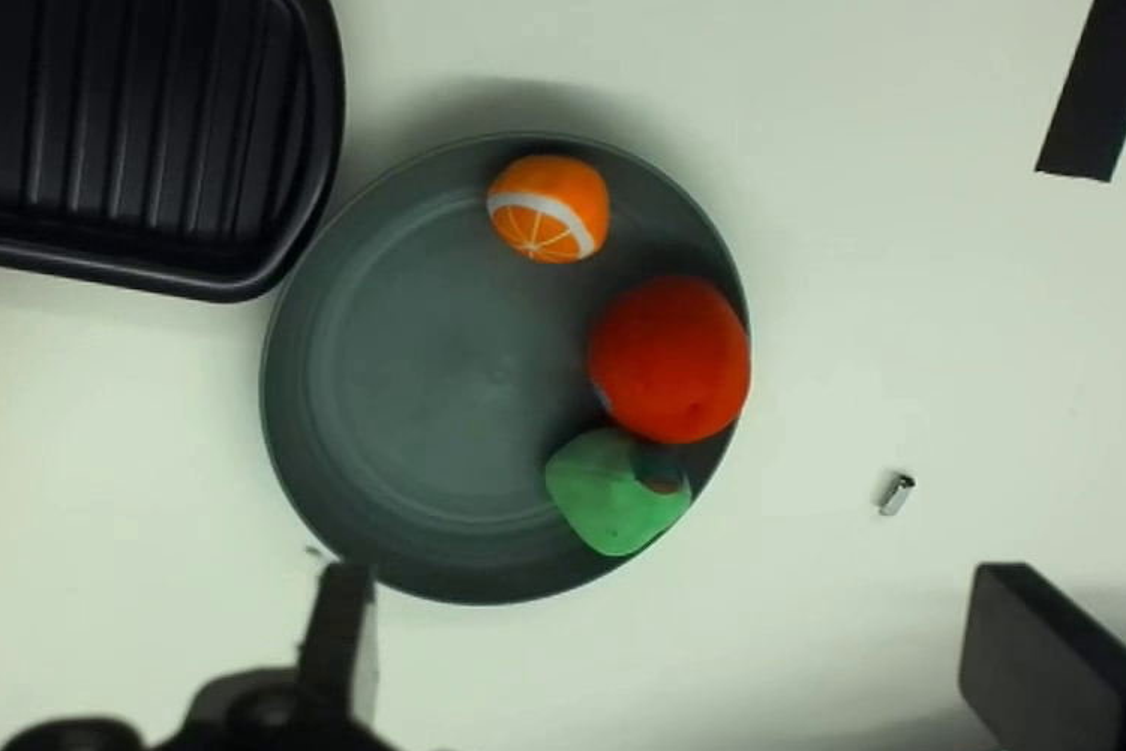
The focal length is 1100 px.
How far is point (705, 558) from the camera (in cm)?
65.1
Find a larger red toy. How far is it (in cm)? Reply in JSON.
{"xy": [669, 357], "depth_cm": 51.0}
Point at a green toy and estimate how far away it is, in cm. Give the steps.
Pixel: (606, 492)
Opposite edges: (567, 444), (660, 537)
Apparent size = sqrt((660 - 567)**2 + (537 - 444)**2) = 132 px
Real size ~ 6.7 cm
Depth = focal length * real size / apparent size = 1100 * 6.7 / 132 = 55.8 cm
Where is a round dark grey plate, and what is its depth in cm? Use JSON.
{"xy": [419, 366], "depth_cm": 55.8}
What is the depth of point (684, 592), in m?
0.660
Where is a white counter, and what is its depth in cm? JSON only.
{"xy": [119, 559], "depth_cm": 57.9}
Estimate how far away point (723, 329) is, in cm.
51.4
